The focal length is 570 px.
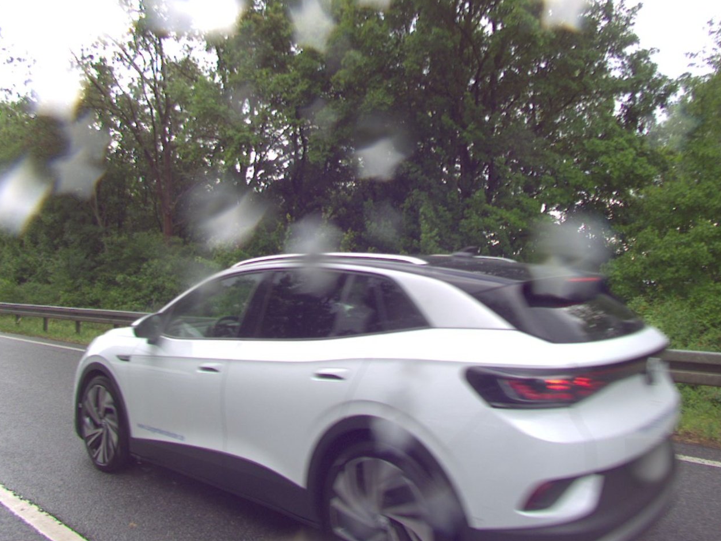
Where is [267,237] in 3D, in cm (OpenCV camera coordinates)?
(-246, -84, 1524)

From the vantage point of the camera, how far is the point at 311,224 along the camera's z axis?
16413 millimetres

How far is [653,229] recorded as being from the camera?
10842mm

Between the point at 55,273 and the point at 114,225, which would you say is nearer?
the point at 55,273

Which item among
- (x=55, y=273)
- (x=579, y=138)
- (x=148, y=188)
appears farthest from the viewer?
(x=148, y=188)

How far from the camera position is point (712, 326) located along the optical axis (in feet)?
6.23

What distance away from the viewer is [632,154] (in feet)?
34.8

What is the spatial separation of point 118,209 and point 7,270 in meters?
5.41

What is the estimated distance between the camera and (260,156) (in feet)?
45.1

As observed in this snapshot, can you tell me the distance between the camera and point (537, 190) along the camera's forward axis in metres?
11.7

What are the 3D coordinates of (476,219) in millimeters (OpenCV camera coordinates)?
(2347, -1002, 11616)

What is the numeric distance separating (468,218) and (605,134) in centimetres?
309

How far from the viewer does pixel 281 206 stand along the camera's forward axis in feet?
50.1

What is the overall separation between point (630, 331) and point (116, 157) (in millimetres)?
24658

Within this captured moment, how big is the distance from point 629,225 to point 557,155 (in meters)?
2.33

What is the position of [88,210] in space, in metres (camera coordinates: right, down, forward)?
(-11.17, -2.39, 23.52)

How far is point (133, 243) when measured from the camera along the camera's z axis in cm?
2183

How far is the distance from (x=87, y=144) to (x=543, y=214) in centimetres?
1958

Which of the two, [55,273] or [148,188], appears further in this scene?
[148,188]

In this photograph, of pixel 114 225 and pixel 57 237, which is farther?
pixel 114 225

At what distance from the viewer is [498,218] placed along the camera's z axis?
11370 millimetres

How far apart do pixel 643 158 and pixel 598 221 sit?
1.58 meters

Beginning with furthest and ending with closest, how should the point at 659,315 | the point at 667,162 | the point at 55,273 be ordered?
the point at 55,273 > the point at 667,162 > the point at 659,315
